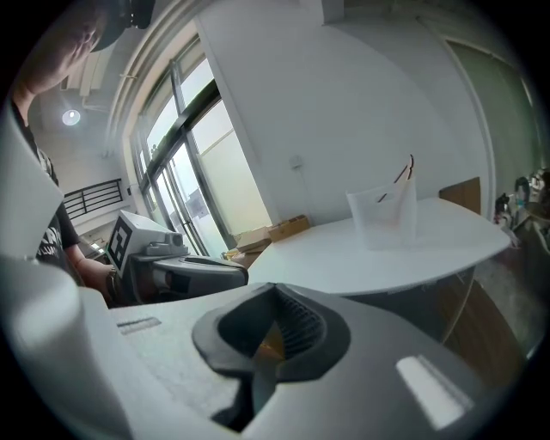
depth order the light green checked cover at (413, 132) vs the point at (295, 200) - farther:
light green checked cover not visible
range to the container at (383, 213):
0.37 metres
